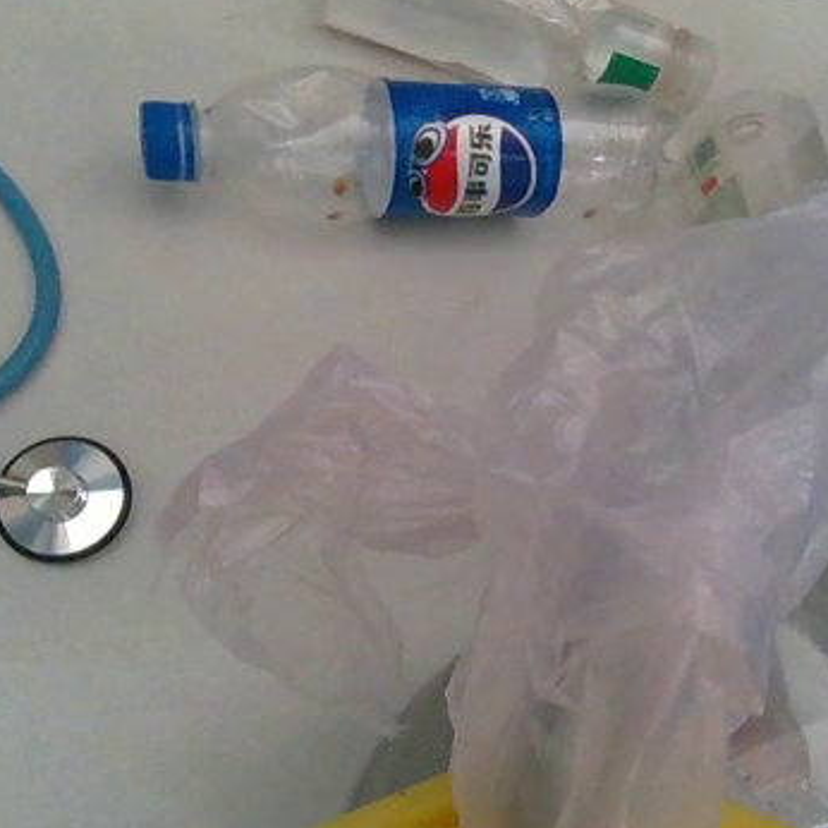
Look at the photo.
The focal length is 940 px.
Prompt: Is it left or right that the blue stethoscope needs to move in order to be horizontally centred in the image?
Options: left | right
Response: right

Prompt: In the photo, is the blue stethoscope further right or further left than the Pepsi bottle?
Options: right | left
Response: left

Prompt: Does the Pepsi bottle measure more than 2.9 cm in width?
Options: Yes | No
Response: Yes

